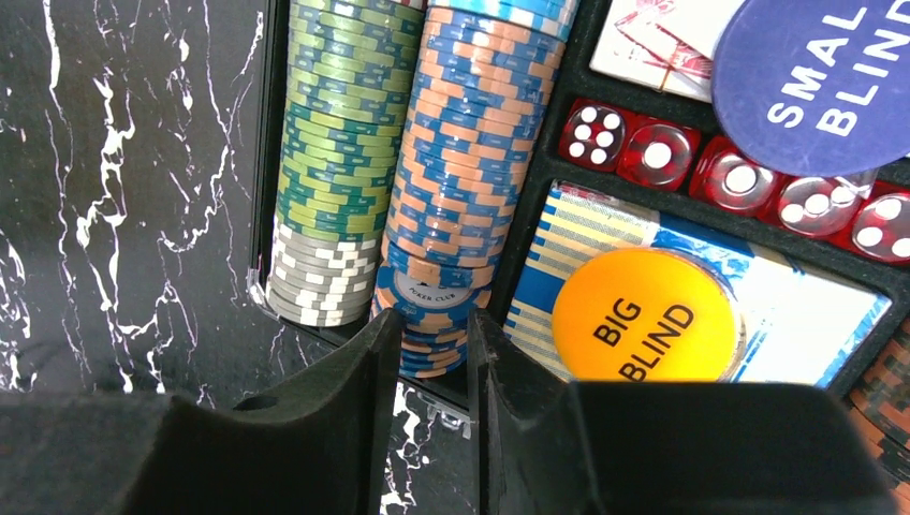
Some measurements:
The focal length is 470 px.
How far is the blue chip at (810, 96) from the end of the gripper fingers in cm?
about 11.2 cm
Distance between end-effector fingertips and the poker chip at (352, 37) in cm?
about 8.5 cm
